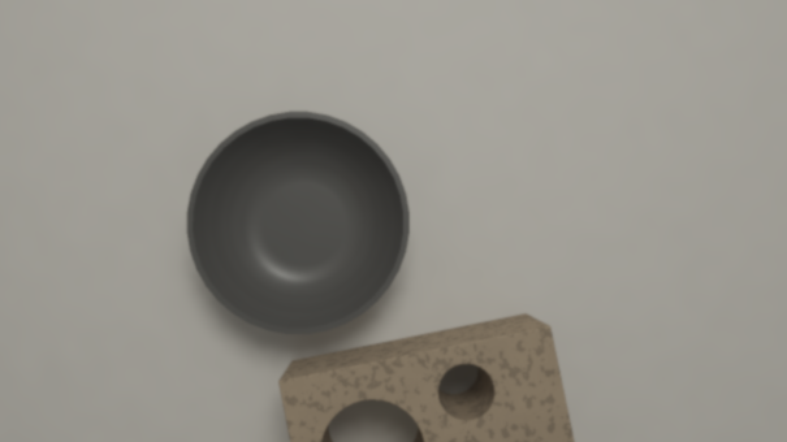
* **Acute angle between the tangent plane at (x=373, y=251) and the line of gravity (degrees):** 44
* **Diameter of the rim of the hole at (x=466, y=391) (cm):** 2.6
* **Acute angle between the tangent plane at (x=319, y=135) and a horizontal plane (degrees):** 55
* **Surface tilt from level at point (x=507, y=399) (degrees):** 0
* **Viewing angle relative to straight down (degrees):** 2
